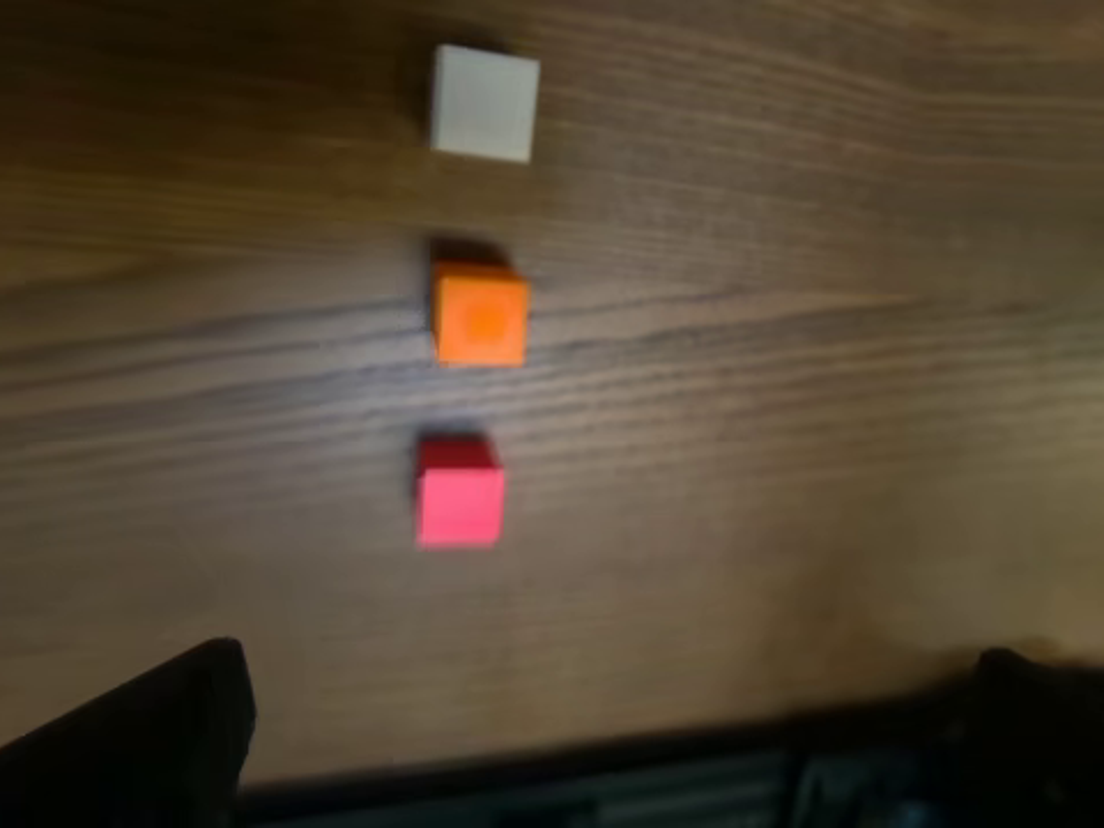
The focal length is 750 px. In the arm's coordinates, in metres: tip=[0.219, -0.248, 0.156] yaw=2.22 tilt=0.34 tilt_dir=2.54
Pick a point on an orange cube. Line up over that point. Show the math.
Orange cube: pixel (484, 295)
Going straight down, the gripper lands at: (460, 377)
Offset right in the picture ~ 0.007 m
Offset up in the picture ~ 0.024 m
Picture right, in the arm's axes = (cos(yaw), sin(yaw)) = (cos(2.22), sin(2.22)) = (-0.605, 0.797)
Picture up, in the arm's axes = (-sin(yaw), cos(yaw)) = (-0.797, -0.605)
Move = offset right * picture right + offset up * picture up = 0.007 * (-0.605, 0.797) + 0.024 * (-0.797, -0.605) = (-0.023, -0.009) m
Target = tip + move = (0.219, -0.248) + (-0.023, -0.009) = (0.196, -0.257) m
Distance to move = sqrt((-0.023)**2 + (-0.009)**2) = 0.025 m
Already lined up (within 0.02 m)? 0.025 >= 0.02, so no
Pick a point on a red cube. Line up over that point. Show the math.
Red cube: pixel (463, 479)
Going straight down, the gripper lands at: (460, 377)
Offset right in the picture ~ -0.001 m
Offset up in the picture ~ -0.034 m
Picture right, in the arm's axes = (cos(yaw), sin(yaw)) = (cos(2.22), sin(2.22)) = (-0.605, 0.797)
Picture up, in the arm's axes = (-sin(yaw), cos(yaw)) = (-0.797, -0.605)
Move = offset right * picture right + offset up * picture up = -0.001 * (-0.605, 0.797) + (-0.034) * (-0.797, -0.605) = (0.028, 0.020) m
Target = tip + move = (0.219, -0.248) + (0.028, 0.020) = (0.247, -0.228) m
Distance to move = sqrt(0.028**2 + 0.020**2) = 0.034 m
Already lined up (within 0.02 m)? 0.034 >= 0.02, so no
